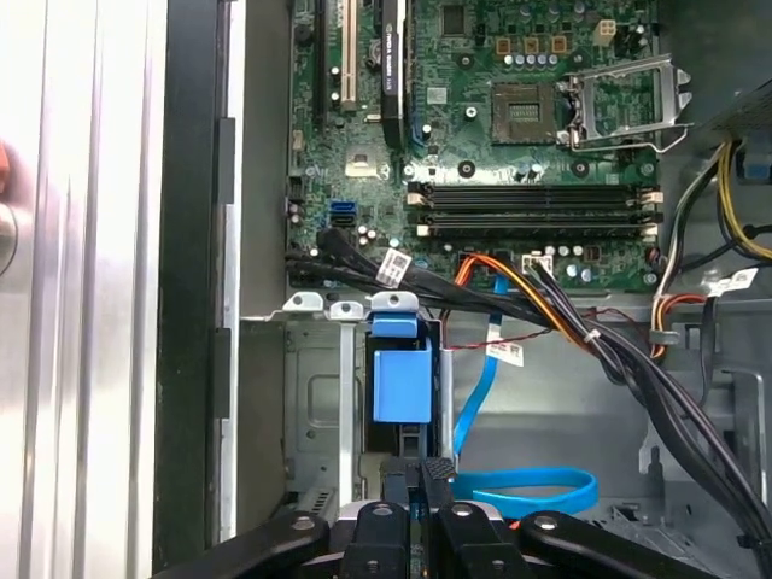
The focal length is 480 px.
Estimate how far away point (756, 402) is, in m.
0.222
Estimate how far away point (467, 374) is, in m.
0.328
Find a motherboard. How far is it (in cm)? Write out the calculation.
Location: (438, 144)
Edges: (290, 145), (642, 145)
Apparent size = 642 - 290 = 352 px
Actual size ~ 22.7 cm
Depth = focal length * actual size / apparent size = 480 * 22.7 / 352 = 31.0 cm
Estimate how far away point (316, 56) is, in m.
0.323
